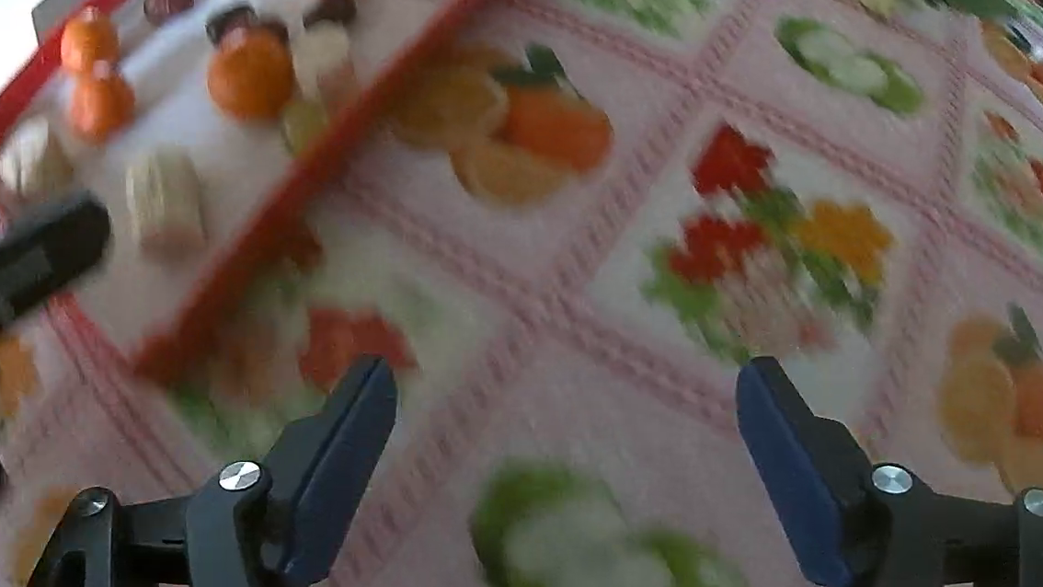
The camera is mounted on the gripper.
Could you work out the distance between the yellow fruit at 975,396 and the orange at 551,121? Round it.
20cm
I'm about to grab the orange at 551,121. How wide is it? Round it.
4cm
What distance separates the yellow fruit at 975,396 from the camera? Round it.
16cm
